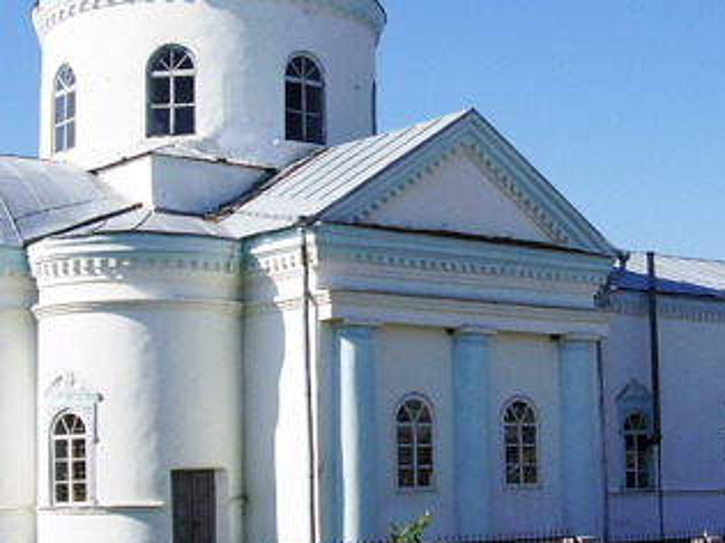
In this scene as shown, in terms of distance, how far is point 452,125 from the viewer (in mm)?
22691

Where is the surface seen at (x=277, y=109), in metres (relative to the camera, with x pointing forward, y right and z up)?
(25.23, -1.34, 2.56)

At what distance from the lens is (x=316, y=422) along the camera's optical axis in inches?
826

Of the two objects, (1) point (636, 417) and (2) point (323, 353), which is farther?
(1) point (636, 417)

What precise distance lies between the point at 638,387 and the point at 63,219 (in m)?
10.4

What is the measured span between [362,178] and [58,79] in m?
7.10

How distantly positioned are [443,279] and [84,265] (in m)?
4.88

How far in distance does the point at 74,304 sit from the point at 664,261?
1383cm

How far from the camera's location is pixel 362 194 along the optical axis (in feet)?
70.5

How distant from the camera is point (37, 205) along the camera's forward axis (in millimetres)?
23085

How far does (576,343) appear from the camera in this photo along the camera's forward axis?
935 inches

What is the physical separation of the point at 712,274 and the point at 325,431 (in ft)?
41.6

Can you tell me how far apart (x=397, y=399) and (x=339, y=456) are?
1312mm

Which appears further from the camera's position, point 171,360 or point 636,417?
point 636,417

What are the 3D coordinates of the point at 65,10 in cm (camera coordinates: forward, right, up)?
(2596, -480, 423)

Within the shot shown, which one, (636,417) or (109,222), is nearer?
(109,222)

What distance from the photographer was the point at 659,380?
27571 millimetres

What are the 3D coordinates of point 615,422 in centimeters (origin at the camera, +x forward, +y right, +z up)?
(2687, 427, -255)

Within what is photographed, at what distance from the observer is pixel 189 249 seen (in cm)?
2142

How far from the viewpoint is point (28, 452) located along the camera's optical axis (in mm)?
21949

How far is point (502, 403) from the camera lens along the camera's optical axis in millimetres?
23047
